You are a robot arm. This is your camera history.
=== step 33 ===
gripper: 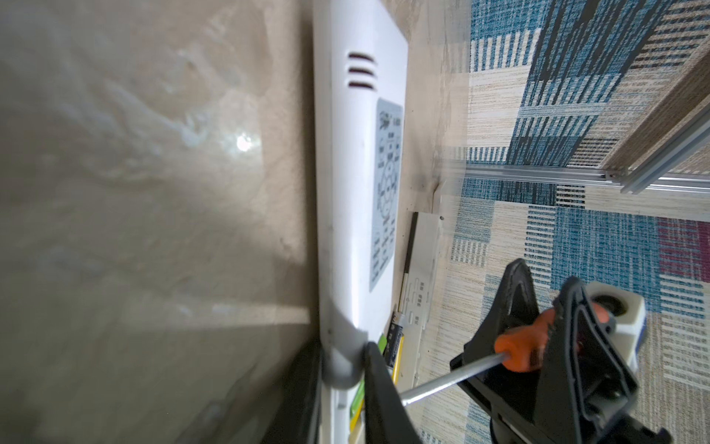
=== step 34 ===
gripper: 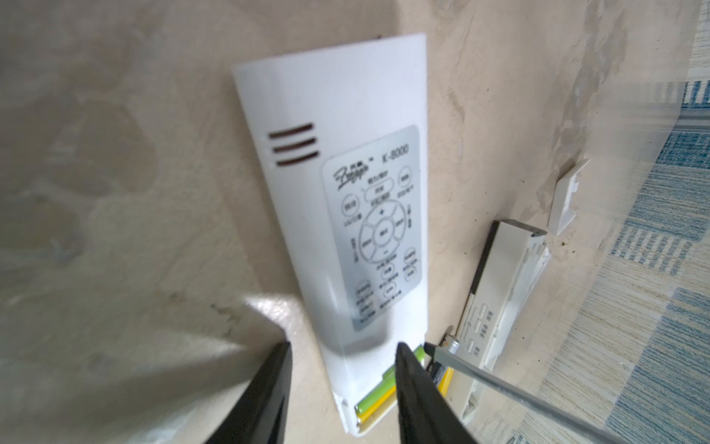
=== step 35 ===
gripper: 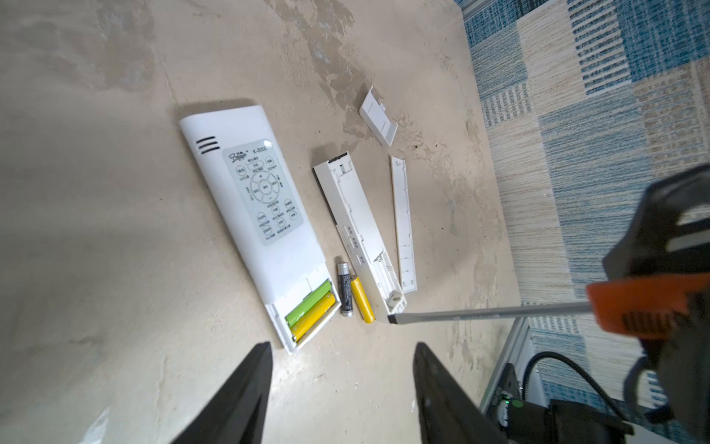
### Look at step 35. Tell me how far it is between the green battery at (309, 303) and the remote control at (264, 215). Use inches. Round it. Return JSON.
{"answer_in": 3}

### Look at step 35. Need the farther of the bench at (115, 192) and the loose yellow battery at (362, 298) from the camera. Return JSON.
{"answer": "loose yellow battery"}

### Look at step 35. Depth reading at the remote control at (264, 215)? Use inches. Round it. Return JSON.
{"answer_in": 6}

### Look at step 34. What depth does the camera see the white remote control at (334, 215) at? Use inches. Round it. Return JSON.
{"answer_in": 3}

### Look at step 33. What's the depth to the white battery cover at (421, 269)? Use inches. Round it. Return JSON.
{"answer_in": 8}

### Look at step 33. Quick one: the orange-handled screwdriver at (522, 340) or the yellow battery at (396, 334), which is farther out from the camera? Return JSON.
{"answer": "yellow battery"}

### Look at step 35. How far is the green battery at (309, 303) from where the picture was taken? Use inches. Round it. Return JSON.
{"answer_in": 7}

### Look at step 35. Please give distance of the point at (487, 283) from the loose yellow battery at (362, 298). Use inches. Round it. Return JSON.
{"answer_in": 14}

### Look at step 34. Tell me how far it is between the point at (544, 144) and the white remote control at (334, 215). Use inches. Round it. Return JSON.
{"answer_in": 7}

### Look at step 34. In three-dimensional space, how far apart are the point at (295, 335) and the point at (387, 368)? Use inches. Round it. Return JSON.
{"answer_in": 2}

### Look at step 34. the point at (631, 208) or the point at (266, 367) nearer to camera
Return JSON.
{"answer": "point at (266, 367)"}

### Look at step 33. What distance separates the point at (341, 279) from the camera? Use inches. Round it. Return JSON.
{"answer_in": 3}

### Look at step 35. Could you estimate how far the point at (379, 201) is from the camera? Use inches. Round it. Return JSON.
{"answer_in": 11}

